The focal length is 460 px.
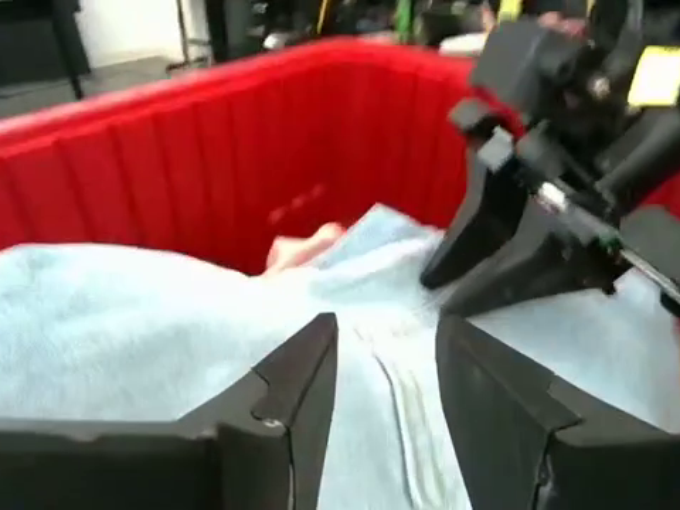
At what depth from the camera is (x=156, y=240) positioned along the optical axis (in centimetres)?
34.1

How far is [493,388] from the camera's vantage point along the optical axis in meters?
0.075

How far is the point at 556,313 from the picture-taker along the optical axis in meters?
0.230

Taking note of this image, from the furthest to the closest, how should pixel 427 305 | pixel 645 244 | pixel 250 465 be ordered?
pixel 427 305 > pixel 645 244 > pixel 250 465

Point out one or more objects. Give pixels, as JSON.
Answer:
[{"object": "little pink fabric", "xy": [301, 248]}]

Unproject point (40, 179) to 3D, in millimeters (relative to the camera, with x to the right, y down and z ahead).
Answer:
(-178, -45, 268)

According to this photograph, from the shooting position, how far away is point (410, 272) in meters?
0.265

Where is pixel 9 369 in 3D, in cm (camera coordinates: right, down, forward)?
(-13.4, 4.6, 18.1)

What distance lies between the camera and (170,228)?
0.347 metres

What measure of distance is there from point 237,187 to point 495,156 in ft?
0.707

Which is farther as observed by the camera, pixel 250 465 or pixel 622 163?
pixel 622 163

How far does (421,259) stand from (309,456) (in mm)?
207

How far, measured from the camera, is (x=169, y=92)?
0.314 meters

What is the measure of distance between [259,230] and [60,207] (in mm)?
172

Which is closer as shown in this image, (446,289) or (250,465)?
(250,465)

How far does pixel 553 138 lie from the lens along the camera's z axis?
228mm

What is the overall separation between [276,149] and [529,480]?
37.2cm

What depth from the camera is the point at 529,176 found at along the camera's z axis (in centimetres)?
24.2
